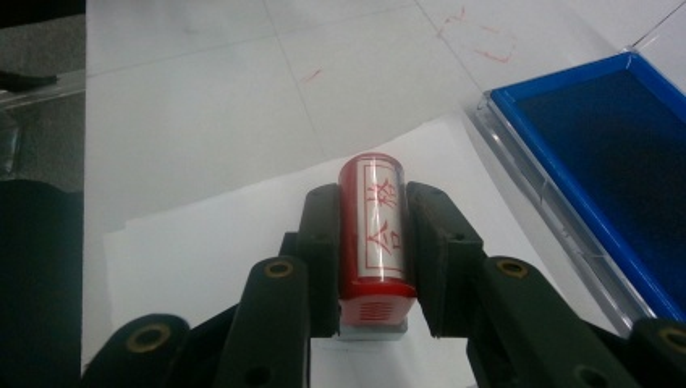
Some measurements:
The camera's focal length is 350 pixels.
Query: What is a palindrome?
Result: A palindrome is a word or phrase that reads the same forwards and backwards.
Query: Could you figure out which of the white paper @ (x=201, y=243) and the point at (x=118, y=133) is farther away? Format: JSON
Result: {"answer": "point at (x=118, y=133)"}
Query: Work out how far the point at (x=526, y=63) is from the camera's viewpoint. (in centimeters) Format: JSON
Result: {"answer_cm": 19.7}
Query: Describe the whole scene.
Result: Two black gripper fingers clasp a red cylindrical stamp with a white label bearing red characters. White paper lies beneath it on a pale surface that has a few faint red marks. A blue pad in a clear-edged case sits to the right, and a dark area is visible at the left.
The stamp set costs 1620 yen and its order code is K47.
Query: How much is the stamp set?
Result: The stamp set costs 1620 yen.
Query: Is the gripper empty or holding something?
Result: Holding something
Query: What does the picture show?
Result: A dark gripper holds a red stamp over white paper, next to a blue ink pad.
